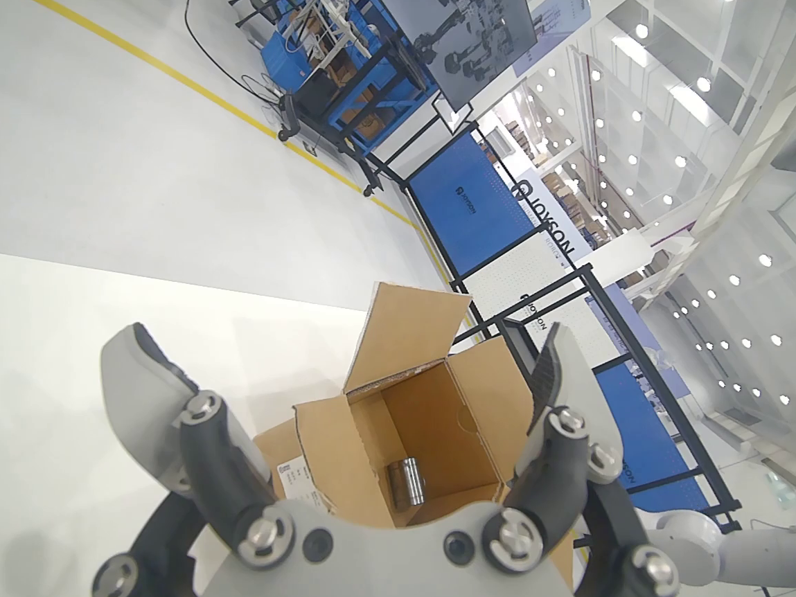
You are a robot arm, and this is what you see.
**narrower than 5 centimeters, the can at (405, 484)? Return a boolean.**
False

**The can at (405, 484), length end to end? Reply in plain English.**
About 8.7 centimeters, I think.

**What's the camera depth reading for the can at (405, 484)? Reply in plain English.**
Approximately 53.8 centimeters.

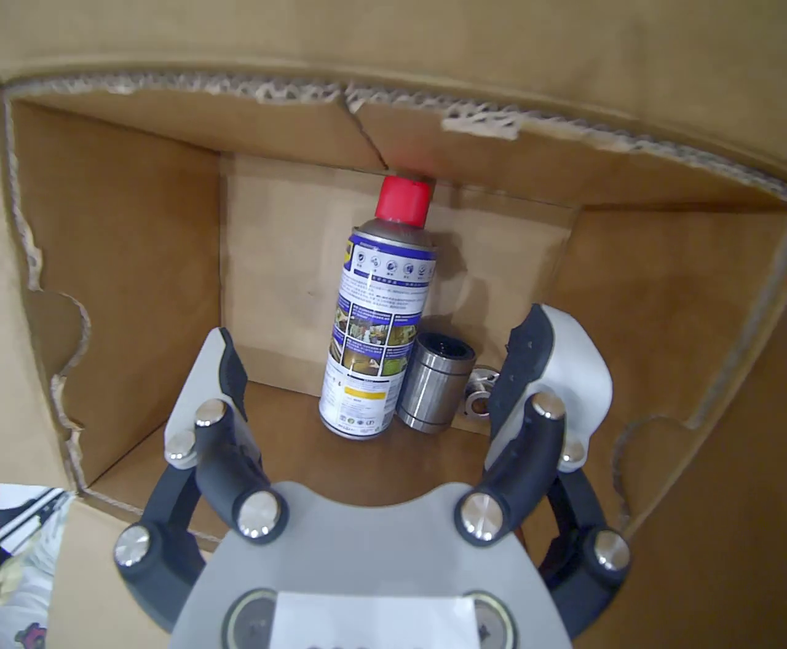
**narrower than 10 centimeters, the short metal cylinder at (434, 387)? Return a boolean.**
True

**The blue-and-white spray can at (379, 332), length end to end? Reply in plain English.**
About 19.3 centimeters, I think.

**What's the camera depth reading for the short metal cylinder at (434, 387)? Reply in plain English.**
Approximately 22.3 centimeters.

